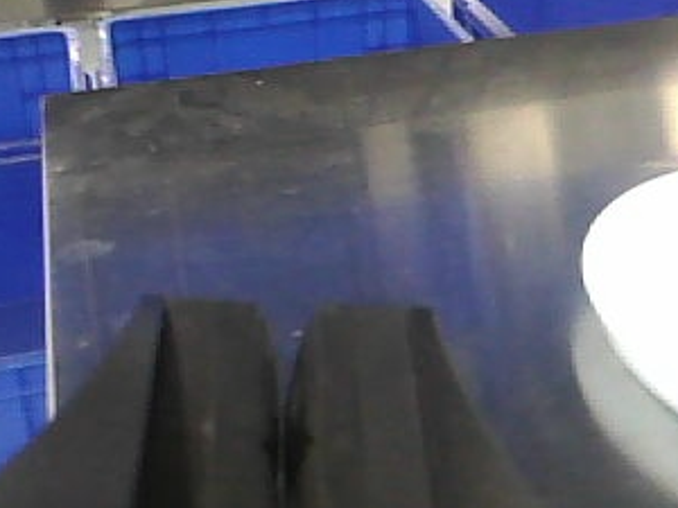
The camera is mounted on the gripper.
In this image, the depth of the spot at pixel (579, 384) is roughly 40.8 cm.
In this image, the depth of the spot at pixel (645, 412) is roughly 39.7 cm.
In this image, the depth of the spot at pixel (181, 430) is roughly 9.7 cm.
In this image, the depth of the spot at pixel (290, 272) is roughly 46.6 cm.
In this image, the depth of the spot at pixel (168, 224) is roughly 49.8 cm.
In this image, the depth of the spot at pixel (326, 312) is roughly 11.2 cm.
